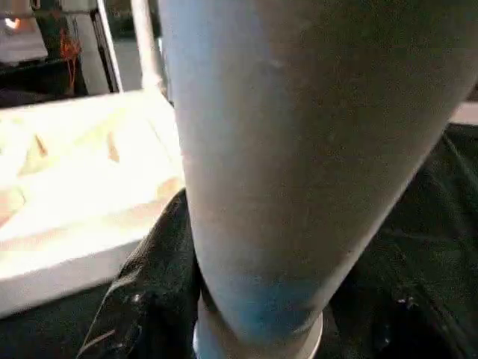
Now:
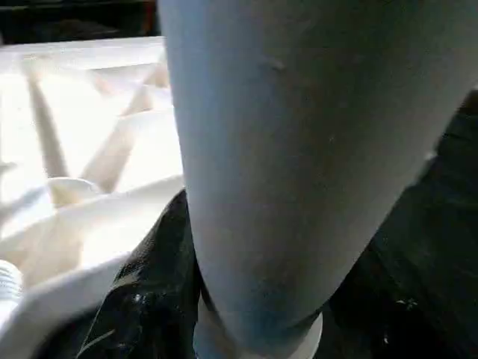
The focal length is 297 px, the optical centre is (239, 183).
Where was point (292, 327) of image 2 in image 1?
on the gripper
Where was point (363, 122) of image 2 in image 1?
on the gripper
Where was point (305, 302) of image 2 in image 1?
on the gripper
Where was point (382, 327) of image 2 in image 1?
on the gripper
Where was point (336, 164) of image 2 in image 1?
on the gripper
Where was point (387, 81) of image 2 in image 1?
on the gripper
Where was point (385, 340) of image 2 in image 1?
on the gripper
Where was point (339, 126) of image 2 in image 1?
on the gripper
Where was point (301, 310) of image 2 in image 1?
on the gripper
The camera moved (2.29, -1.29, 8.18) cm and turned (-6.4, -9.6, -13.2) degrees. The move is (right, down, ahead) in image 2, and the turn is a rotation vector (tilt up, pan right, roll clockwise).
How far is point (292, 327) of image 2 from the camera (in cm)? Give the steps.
Match in image 1: it moves with the camera, so can't triangulate
Depth by eye ≈ 8.3 cm
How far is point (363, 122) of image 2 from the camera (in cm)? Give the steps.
Match in image 1: it moves with the camera, so can't triangulate
Depth by eye ≈ 4.0 cm
